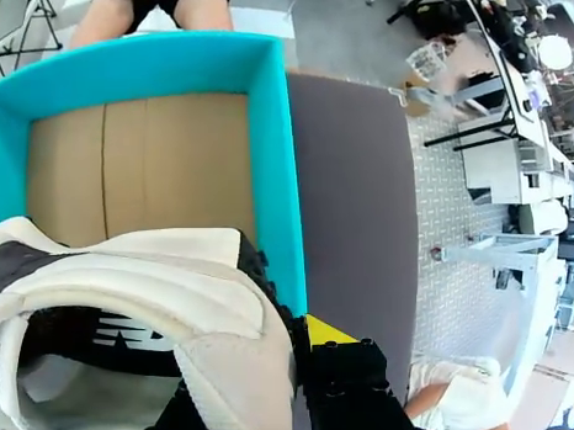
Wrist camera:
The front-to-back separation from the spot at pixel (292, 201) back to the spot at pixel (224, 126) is eleven centimetres.
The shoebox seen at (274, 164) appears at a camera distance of twenty-six centimetres.
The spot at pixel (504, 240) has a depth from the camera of one hundred thirty-eight centimetres.
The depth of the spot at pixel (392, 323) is forty-five centimetres.
